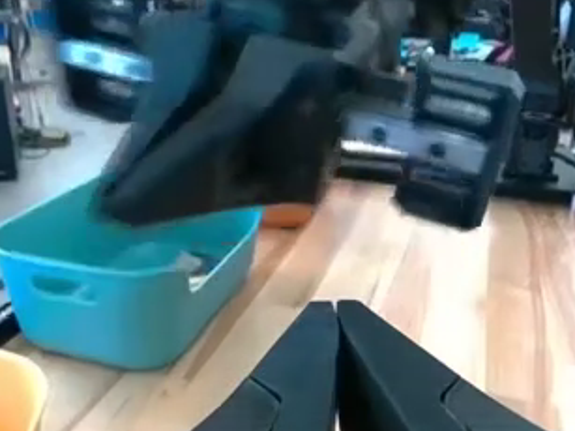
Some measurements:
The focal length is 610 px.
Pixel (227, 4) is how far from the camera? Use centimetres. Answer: About 21.9 centimetres.
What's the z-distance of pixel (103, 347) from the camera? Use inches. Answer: About 15.0 inches.
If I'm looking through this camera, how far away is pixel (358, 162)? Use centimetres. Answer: About 78.9 centimetres.
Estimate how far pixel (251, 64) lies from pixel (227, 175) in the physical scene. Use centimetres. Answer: About 3.9 centimetres.
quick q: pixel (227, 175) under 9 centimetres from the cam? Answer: No.
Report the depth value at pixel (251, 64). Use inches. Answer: About 7.9 inches.
